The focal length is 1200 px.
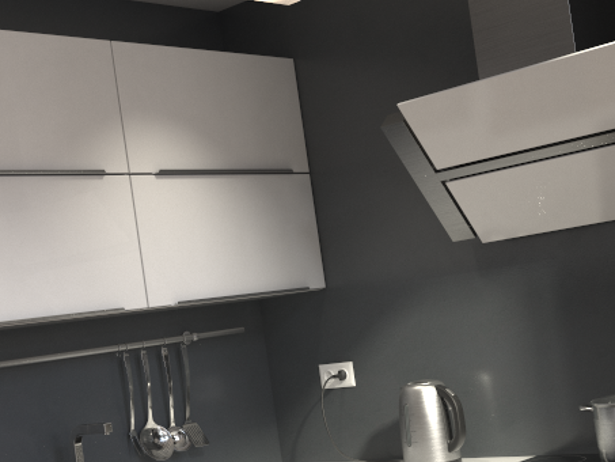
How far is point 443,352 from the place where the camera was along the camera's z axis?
3844 millimetres

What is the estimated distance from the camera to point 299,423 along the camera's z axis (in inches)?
167

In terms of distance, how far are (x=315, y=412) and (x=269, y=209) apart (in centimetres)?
75

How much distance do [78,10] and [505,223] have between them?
1525mm

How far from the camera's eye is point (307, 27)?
13.6 ft

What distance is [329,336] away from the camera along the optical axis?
13.6 ft

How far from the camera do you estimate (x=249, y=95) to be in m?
3.99

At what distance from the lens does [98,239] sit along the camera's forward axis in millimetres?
3403

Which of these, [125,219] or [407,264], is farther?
[407,264]

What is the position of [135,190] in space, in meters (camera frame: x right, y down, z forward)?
(-0.51, -0.12, 3.54)

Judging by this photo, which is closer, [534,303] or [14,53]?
[14,53]

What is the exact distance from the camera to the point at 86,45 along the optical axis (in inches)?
137

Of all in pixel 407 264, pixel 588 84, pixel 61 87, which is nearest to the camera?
pixel 588 84

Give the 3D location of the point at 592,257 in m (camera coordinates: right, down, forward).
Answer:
(0.81, 0.08, 3.51)

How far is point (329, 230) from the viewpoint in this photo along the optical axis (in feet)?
13.5

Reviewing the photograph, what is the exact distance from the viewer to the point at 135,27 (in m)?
4.09

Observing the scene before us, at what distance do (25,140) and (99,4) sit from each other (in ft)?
2.88

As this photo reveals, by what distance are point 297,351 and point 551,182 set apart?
1.23m

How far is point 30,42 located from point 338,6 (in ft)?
3.79

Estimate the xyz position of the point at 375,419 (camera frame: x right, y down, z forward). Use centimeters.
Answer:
(23, 63, 402)

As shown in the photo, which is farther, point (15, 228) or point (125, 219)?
point (125, 219)

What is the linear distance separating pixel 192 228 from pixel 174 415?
668 mm

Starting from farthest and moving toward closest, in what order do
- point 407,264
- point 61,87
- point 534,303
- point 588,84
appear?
1. point 407,264
2. point 534,303
3. point 61,87
4. point 588,84
